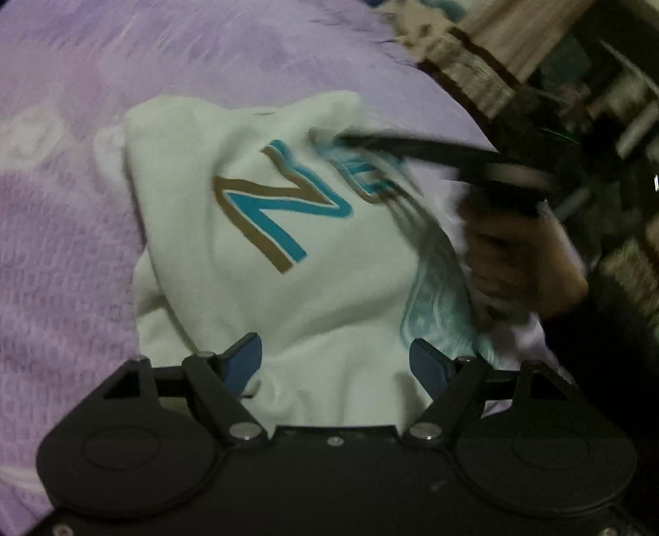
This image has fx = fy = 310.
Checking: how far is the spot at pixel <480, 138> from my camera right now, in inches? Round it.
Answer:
about 40in
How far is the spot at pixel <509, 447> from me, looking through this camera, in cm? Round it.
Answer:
about 5cm
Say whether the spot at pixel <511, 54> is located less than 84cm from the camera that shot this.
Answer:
no
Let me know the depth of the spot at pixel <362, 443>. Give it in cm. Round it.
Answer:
about 6cm
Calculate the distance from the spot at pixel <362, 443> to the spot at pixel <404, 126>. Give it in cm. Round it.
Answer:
about 52cm
